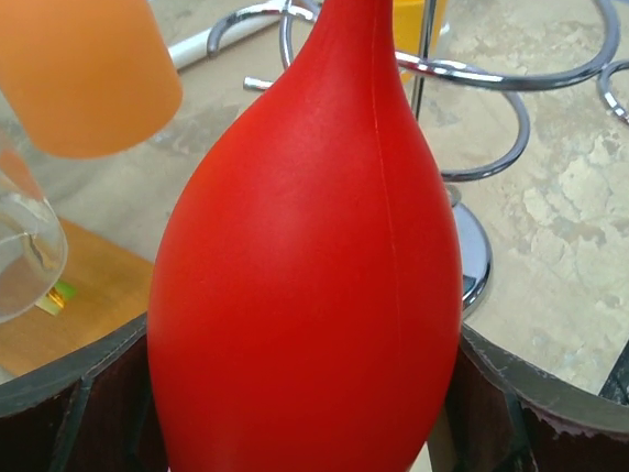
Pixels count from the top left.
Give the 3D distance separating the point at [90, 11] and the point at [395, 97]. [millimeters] 173 mm
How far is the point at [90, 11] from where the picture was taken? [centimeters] 19.7 cm
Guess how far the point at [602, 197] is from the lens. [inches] 17.2 in
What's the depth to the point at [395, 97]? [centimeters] 8.1 cm
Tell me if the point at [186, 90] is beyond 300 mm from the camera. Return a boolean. True
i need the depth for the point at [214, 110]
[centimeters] 52.3 cm
